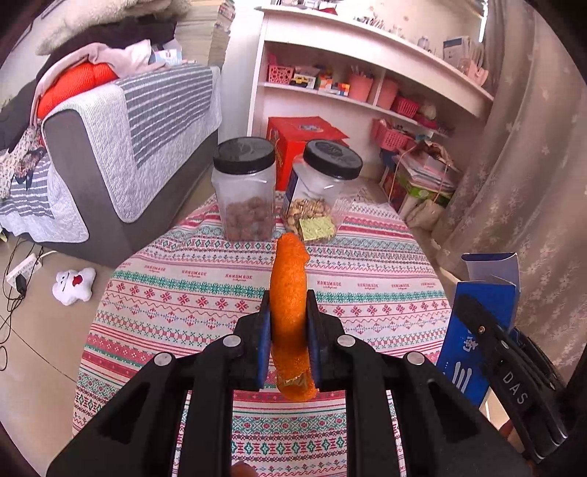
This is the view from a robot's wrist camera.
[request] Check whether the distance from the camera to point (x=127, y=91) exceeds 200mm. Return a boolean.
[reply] True
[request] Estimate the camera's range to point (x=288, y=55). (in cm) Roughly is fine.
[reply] 73cm
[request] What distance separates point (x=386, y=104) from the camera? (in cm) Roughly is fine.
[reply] 82cm
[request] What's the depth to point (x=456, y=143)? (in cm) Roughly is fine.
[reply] 82cm
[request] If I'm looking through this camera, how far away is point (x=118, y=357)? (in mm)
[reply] 203mm
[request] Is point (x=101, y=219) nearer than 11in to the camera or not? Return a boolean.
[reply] False
